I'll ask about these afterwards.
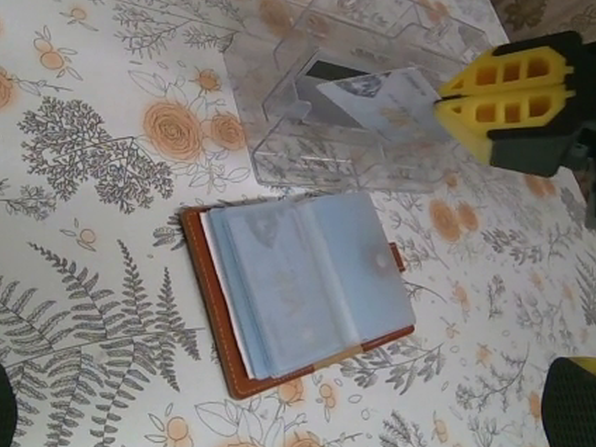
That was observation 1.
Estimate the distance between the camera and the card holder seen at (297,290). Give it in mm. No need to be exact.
320

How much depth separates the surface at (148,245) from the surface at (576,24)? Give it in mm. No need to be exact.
517

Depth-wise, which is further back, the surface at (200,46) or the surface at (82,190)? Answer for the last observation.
surface at (200,46)

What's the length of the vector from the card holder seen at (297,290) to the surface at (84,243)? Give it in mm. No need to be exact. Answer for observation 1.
122

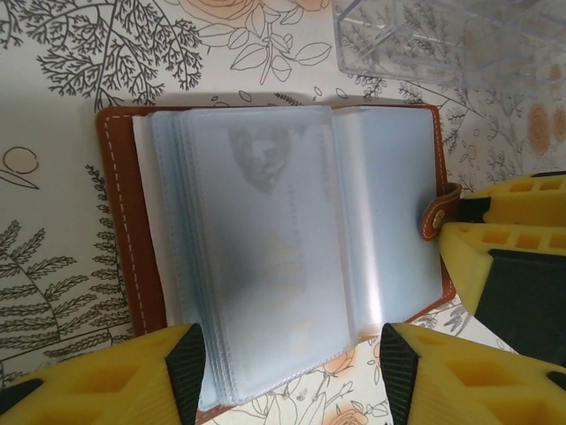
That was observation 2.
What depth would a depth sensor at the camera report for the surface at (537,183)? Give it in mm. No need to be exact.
166

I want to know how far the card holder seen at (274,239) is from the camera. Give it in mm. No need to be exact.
118

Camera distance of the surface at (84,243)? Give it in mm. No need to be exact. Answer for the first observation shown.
259

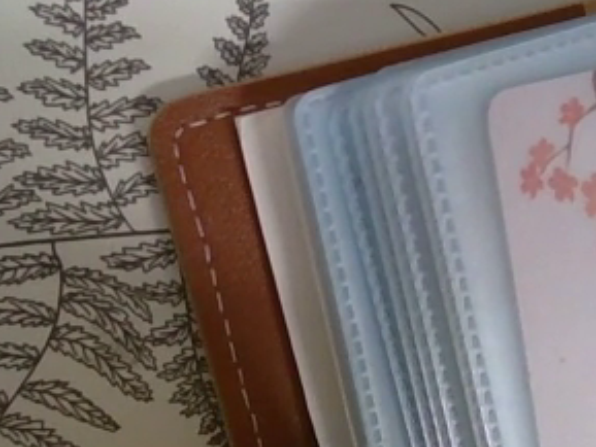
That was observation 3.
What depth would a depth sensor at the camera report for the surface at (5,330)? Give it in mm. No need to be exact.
86

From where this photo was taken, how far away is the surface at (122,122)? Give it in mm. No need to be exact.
89

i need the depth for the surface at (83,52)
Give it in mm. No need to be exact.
87

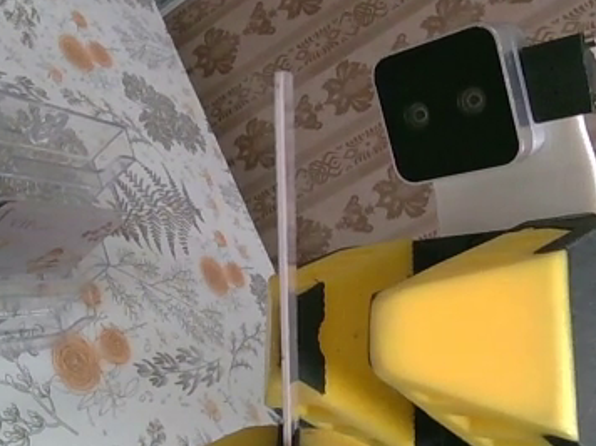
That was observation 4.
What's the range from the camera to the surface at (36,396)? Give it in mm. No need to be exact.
362

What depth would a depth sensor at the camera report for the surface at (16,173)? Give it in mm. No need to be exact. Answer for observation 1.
249

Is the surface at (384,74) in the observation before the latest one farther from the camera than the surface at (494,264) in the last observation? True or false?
false

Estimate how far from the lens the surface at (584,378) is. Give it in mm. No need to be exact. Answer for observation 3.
89

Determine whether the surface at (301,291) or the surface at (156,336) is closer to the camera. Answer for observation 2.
surface at (156,336)

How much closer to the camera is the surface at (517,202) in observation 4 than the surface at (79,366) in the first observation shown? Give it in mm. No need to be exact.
48

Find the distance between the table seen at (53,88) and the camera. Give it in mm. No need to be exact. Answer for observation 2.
95

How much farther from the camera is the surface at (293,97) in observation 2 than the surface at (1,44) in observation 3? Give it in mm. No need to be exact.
54

